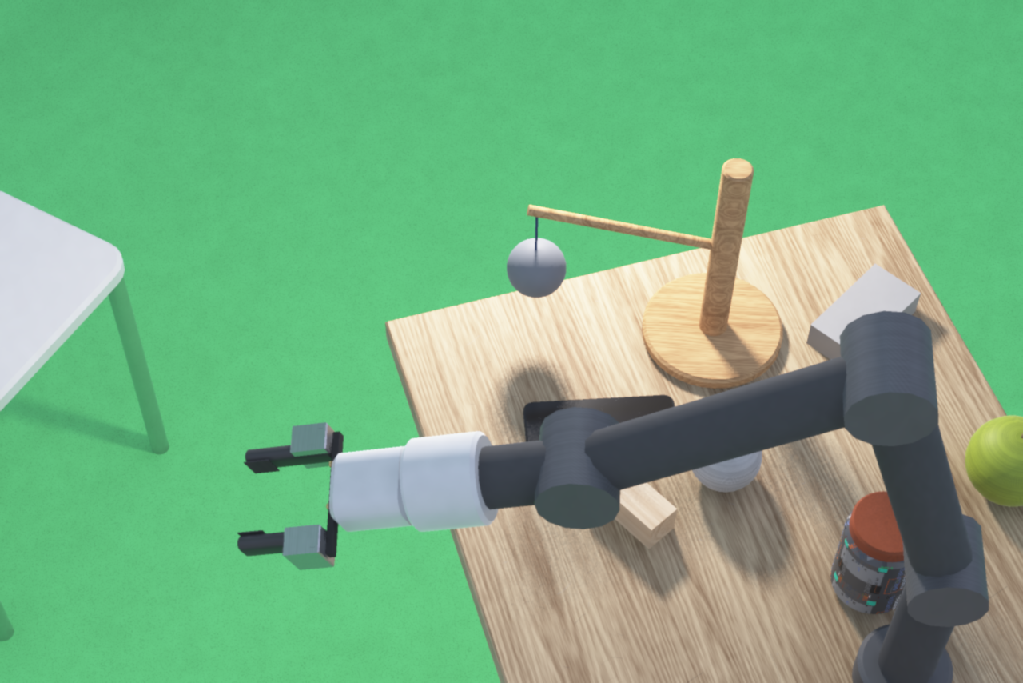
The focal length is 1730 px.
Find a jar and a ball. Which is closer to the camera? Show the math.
Jar: at (869, 557), depth: about 145.5 cm
Ball: at (536, 268), depth: about 161.3 cm
Comparison: 145.5 < 161.3
Answer: jar
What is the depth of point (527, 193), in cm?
308.9
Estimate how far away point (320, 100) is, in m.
3.23
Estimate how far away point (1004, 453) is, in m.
1.54
